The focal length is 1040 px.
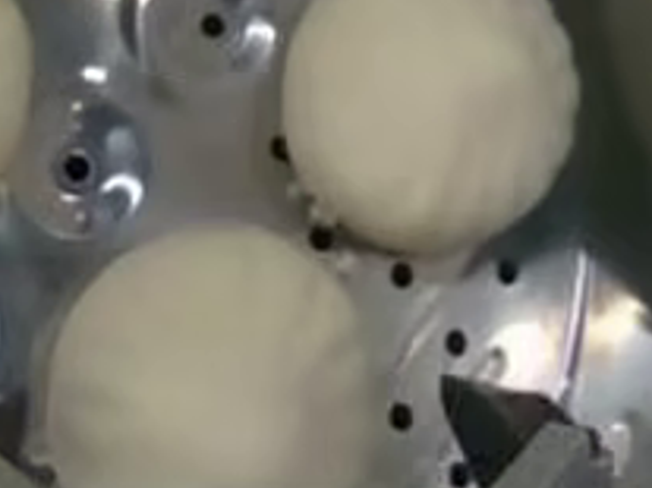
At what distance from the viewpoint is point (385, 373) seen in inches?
10.87

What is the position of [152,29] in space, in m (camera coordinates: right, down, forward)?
(-0.043, -0.052, 0.248)

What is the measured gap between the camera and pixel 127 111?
0.246m

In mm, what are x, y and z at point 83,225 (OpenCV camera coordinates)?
(-57, -4, 239)

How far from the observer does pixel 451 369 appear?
27.3 centimetres

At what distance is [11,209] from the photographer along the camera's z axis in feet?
0.764

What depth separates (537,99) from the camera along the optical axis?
9.50 inches

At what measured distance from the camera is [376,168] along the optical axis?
9.32 inches

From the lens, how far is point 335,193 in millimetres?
244

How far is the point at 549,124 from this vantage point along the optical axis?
24.5 centimetres

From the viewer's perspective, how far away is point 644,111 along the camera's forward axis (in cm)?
26.4

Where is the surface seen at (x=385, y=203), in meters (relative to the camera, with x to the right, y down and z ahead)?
(0.013, -0.010, 0.239)
